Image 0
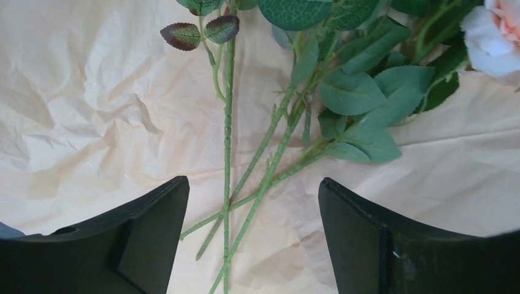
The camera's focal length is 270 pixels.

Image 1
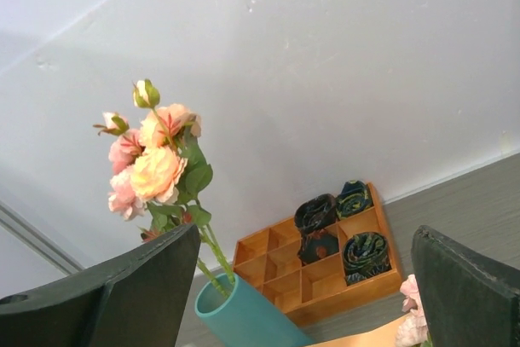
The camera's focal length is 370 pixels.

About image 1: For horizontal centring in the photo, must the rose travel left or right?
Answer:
right
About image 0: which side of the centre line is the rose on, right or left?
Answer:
right
